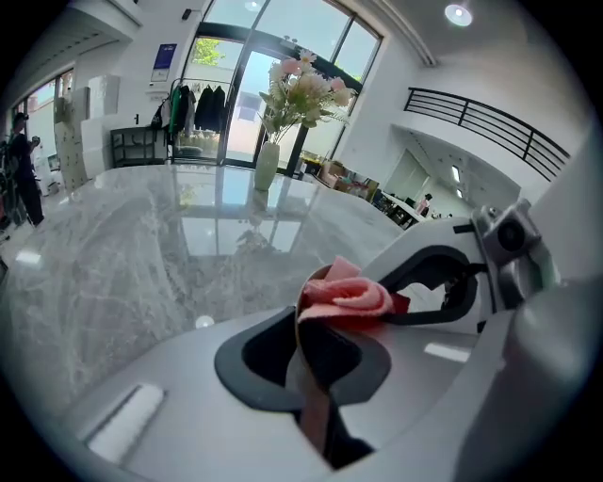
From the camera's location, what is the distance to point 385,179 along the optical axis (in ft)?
13.449

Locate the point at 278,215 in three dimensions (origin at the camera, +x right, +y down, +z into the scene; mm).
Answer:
(-38, -48, 304)

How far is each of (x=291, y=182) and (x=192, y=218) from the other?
0.410 m

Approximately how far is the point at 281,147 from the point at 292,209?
10.339 feet

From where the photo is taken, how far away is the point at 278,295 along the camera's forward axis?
16.1 centimetres

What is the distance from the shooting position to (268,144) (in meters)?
0.299

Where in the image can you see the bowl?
(313, 408)

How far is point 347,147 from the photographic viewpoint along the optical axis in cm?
299.8

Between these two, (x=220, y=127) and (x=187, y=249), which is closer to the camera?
(x=187, y=249)

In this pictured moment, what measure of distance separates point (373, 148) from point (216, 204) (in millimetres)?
4397

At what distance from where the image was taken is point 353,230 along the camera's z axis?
1.234 feet

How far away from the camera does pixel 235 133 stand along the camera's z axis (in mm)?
2298

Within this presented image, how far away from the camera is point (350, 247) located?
0.301 m

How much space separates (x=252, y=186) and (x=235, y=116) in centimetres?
292.5

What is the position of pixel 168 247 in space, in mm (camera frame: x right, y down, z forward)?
(-171, 13, 152)

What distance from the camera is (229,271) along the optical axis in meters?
0.163

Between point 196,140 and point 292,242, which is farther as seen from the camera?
point 196,140

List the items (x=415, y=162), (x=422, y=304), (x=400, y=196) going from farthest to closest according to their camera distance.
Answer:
(x=400, y=196) > (x=415, y=162) > (x=422, y=304)
